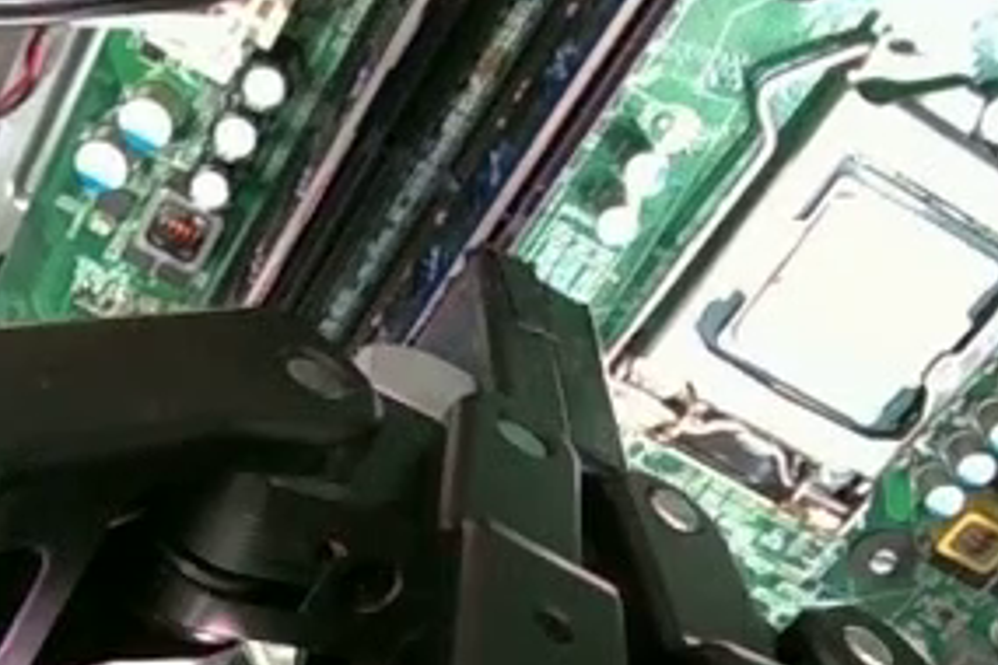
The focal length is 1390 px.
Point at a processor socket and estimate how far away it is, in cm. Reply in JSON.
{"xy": [877, 253], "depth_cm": 20.9}
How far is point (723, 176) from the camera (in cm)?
20.9
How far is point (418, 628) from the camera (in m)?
0.095
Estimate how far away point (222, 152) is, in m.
0.201
